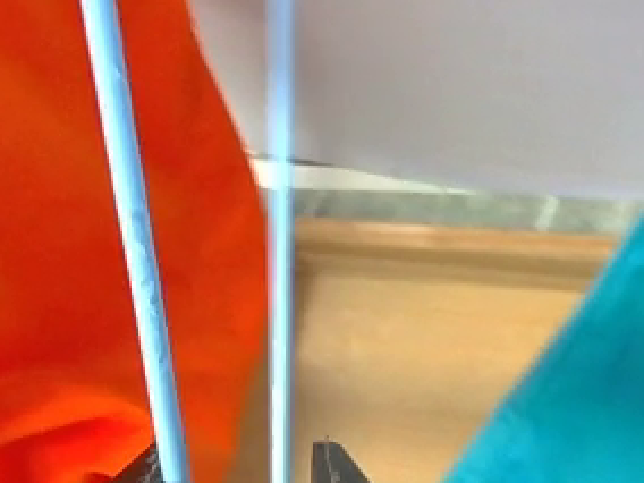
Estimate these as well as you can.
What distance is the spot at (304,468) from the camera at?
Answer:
51.4cm
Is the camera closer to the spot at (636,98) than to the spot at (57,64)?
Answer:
No
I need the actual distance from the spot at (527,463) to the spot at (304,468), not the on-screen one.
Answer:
14.0cm
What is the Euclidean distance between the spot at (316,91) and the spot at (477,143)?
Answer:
10.6cm
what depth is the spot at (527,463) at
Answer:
43.2cm
